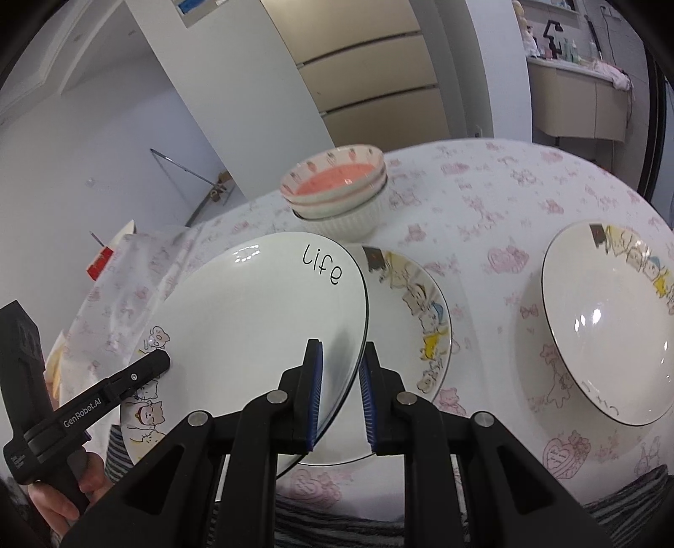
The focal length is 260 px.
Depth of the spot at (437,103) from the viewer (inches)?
32.3 inches.
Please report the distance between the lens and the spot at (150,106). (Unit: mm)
1954 millimetres.
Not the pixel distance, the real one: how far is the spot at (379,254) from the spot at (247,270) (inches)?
4.8 inches.
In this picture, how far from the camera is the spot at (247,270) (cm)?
21.4 centimetres.
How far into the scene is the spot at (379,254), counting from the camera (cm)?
24.1 centimetres.
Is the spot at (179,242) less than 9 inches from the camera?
No.
